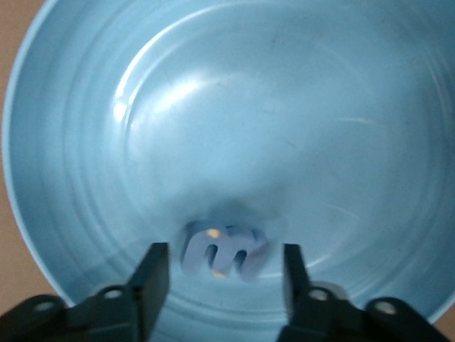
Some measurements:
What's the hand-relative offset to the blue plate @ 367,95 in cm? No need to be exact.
6cm right, 8cm up and 0cm back.

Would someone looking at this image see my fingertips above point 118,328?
Yes.

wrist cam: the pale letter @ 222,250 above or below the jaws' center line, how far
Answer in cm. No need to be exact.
1cm up.

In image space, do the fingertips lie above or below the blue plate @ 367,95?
Below.

